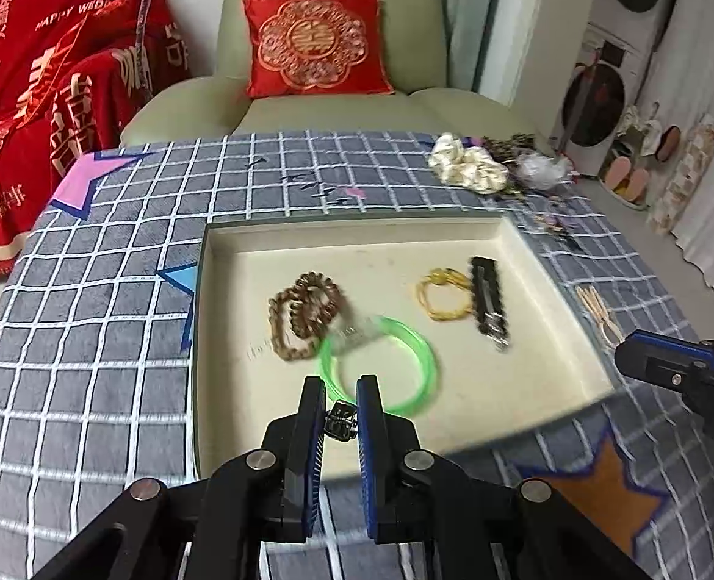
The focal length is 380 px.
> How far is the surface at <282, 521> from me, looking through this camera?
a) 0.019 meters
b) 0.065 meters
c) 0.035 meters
b) 0.065 meters
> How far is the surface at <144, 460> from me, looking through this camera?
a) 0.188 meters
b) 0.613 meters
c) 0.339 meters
a) 0.188 meters
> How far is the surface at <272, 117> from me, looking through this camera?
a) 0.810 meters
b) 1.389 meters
a) 0.810 meters
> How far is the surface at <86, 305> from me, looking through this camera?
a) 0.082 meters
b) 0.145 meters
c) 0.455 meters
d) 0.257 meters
d) 0.257 meters
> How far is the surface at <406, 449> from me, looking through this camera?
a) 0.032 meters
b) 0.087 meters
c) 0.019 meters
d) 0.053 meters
b) 0.087 meters
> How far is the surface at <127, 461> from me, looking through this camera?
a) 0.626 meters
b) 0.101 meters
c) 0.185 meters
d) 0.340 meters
c) 0.185 meters
